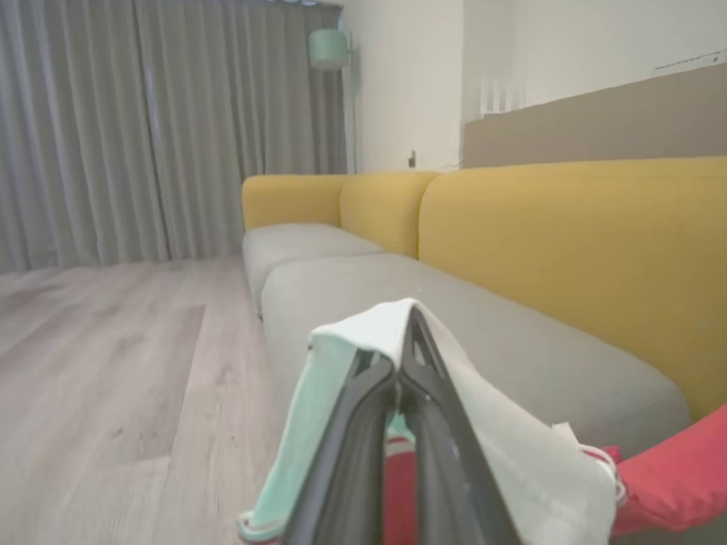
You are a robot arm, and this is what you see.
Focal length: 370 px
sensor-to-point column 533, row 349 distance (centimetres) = 59.9
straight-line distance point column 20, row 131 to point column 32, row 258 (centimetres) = 93.0
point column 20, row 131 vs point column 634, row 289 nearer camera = point column 634, row 289
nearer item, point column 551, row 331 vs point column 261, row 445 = point column 551, row 331
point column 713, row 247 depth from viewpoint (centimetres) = 50.4
